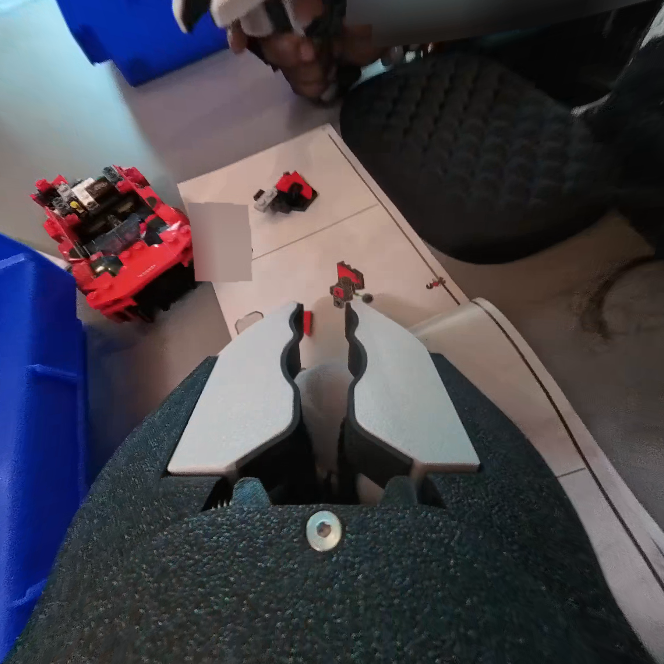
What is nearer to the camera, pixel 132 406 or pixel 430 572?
pixel 430 572

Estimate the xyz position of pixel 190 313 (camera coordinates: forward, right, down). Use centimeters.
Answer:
(17.6, -8.6, -1.1)

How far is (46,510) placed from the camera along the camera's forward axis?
104mm

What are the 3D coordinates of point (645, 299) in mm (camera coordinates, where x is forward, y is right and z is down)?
(156, 161, -17)

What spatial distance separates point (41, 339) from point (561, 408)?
22.5 cm

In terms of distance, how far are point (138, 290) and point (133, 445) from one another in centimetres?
11.3

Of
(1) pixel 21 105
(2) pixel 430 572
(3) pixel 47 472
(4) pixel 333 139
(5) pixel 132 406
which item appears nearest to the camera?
(2) pixel 430 572

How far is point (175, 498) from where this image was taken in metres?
0.059

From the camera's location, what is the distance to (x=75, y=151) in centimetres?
24.8

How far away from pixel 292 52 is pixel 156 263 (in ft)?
0.561

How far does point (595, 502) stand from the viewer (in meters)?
0.121

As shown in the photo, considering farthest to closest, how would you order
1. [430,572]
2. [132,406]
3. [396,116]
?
[396,116] > [132,406] > [430,572]

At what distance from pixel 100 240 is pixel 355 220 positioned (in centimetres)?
15.0

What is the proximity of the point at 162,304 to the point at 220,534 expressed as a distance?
0.517 ft

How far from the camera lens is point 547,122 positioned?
0.603 ft

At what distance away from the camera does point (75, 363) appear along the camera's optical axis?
5.46 inches

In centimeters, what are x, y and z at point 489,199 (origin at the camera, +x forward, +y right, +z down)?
(16.6, 8.8, -7.4)

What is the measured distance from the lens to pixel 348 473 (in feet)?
0.434

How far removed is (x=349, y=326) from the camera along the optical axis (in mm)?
120

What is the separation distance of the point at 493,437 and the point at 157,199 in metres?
0.210

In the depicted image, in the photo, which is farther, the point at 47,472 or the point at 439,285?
the point at 439,285

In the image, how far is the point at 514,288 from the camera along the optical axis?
164 mm

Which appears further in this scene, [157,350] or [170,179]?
[170,179]
